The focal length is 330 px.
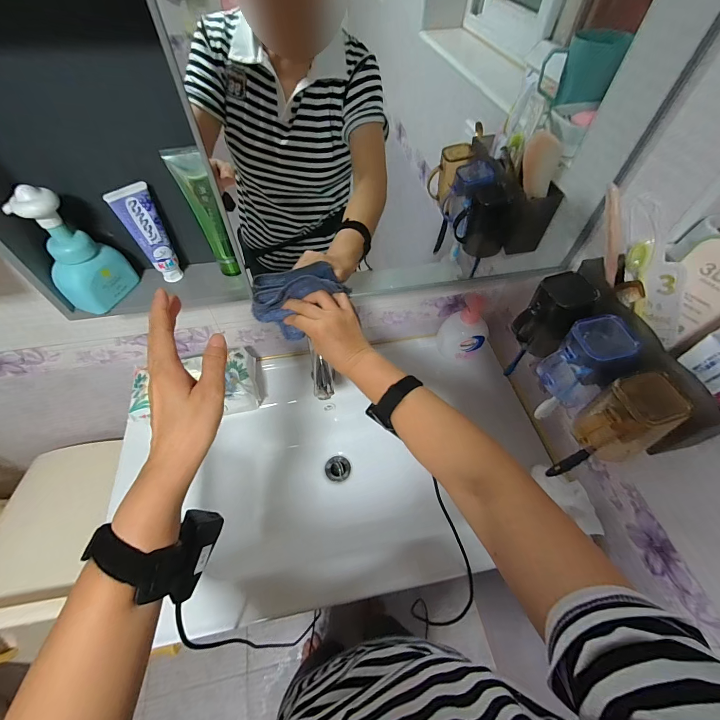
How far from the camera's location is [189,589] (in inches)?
11.86

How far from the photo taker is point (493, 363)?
741mm

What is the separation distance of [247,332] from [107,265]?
27.1 cm

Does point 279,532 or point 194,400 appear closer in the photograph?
point 194,400

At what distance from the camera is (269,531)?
0.654 m

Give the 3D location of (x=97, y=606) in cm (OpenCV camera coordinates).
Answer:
(-17.9, 16.9, 22.7)

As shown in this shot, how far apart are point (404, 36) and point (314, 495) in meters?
1.453

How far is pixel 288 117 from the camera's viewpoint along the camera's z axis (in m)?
0.702

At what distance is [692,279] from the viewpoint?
0.333 metres

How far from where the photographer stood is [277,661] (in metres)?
1.048

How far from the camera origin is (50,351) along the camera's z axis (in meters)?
0.612

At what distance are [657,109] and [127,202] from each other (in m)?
0.625

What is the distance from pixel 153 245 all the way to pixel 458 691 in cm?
55.9

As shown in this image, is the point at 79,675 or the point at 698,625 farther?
the point at 698,625

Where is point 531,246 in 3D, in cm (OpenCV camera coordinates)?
(31.1, -20.7, 60.5)

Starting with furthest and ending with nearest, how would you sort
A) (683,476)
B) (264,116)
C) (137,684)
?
1. (264,116)
2. (683,476)
3. (137,684)

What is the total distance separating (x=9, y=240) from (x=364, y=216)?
48.4 centimetres

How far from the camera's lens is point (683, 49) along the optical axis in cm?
34.4

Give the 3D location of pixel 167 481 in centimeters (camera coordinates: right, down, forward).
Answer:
(-14.9, 9.4, 25.7)

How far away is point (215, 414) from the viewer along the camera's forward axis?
0.281 meters

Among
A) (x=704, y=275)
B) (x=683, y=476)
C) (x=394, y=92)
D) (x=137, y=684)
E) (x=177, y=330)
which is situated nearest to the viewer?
(x=137, y=684)

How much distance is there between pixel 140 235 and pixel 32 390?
516 mm

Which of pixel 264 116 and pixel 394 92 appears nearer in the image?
pixel 264 116
